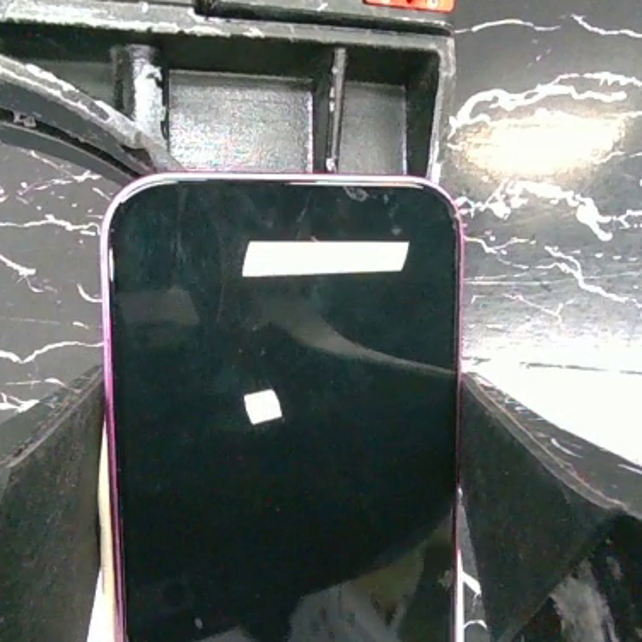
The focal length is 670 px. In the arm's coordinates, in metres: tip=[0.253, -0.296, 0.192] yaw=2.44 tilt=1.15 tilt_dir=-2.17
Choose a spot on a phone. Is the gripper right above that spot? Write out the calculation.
Phone: pixel (284, 306)
Going straight down, the gripper lands at: (294, 389)
Gap right in the picture: about 0.005 m
Gap up in the picture: about 0.011 m
Picture right, in the arm's axes = (cos(yaw), sin(yaw)) = (cos(2.44), sin(2.44)) = (-0.764, 0.645)
Picture up, in the arm's axes = (-sin(yaw), cos(yaw)) = (-0.645, -0.764)
Move = gap right * picture right + gap up * picture up = 0.005 * (-0.764, 0.645) + 0.011 * (-0.645, -0.764) = (-0.011, -0.005) m
Goal = tip + move = (0.253, -0.296) + (-0.011, -0.005) = (0.242, -0.301) m
Length of the move = sqrt((-0.011)^2 + (-0.005)^2) = 0.012 m
Lined up (within 0.02 m)? 0.012 < 0.02, so yes
